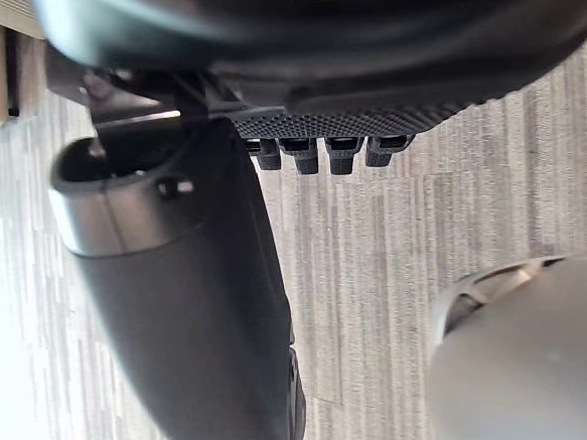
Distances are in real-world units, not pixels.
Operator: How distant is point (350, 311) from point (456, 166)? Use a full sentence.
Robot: The vector from point (456, 166) to point (350, 311) has a length of 14.6 inches.
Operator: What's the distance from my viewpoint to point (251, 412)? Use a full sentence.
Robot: The distance between the lens and point (251, 412) is 2.5 inches.
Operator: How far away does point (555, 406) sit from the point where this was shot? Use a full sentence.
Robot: Seen from the camera, point (555, 406) lies at a depth of 5.5 inches.
